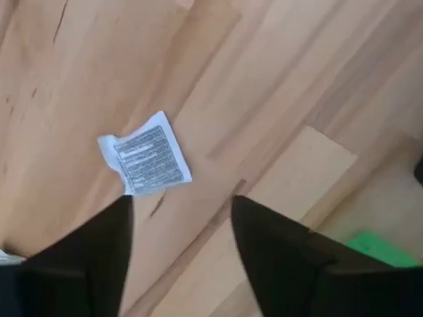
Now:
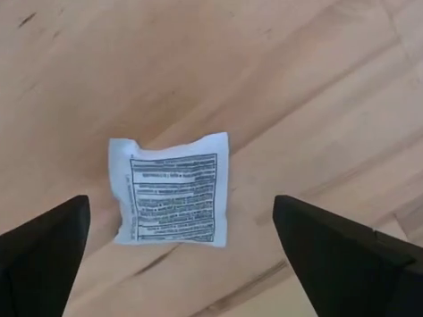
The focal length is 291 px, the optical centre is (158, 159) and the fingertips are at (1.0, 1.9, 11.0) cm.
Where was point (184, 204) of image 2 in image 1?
[154, 161]
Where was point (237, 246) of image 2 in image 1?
[201, 177]
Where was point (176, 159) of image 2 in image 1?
[138, 136]
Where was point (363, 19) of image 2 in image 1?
[212, 12]
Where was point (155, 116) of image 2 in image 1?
[117, 117]
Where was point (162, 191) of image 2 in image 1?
[138, 158]
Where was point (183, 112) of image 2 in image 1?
[132, 108]
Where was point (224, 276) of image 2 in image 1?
[205, 200]
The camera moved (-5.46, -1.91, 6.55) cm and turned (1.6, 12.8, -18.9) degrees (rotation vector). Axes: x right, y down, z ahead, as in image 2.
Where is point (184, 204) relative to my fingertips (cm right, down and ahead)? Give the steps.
In image 1: (154, 161)
Lens distortion: small
Without the rotation = (154, 161) rotated by (-1.6, -12.8, 18.9) degrees = (87, 157)
Shift in x = 87 - 184 = -97 px
Pixels from centre = 87 - 158 = -71 px
Depth = (focal length × move right - pixels from centre × move ahead) / shift = (291 × (-5.46) - (-71) × 6.55) / (-97) = (-1588.86 - (-465.05)) / (-97) = -1123.81 / (-97) = 11.6 cm
Right of the camera = (x - centre x) × depth / focal length = (184 - 158) × 11.6 / 291 = 1.0 cm
Down from the camera = (y - centre y) × depth / focal length = (204 - 159) × 11.6 / 291 = 1.8 cm
Offset = (right, down, depth) - fingertips = (1.0, 1.8, 11.6) - (1.0, 1.9, 11.0) = (0.0, -0.1, 0.6) cm
Between the fingers? maybe
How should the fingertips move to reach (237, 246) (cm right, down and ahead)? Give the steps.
In image 1: (201, 177)
Lens distortion: small
Without the rotation = (201, 177) rotated by (-1.6, -12.8, 18.9) degrees = (127, 187)
Shift in x = 127 - 237 = -110 px
Pixels from centre = 127 - 158 = -31 px
Depth = (focal length × move right - pixels from centre × move ahead) / shift = (291 × (-5.46) - (-31) × 6.55) / (-110) = (-1588.86 - (-203.05)) / (-110) = -1385.81 / (-110) = 12.6 cm
Right of the camera = (x - centre x) × depth / focal length = (237 - 158) × 12.6 / 291 = 3.4 cm
Down from the camera = (y - centre y) × depth / focal length = (246 - 159) × 12.6 / 291 = 3.8 cm
Offset = (right, down, depth) - fingertips = (3.4, 3.8, 12.6) - (1.0, 1.9, 11.0) = (2.4, 1.9, 1.6) cm
Between the fingers? no
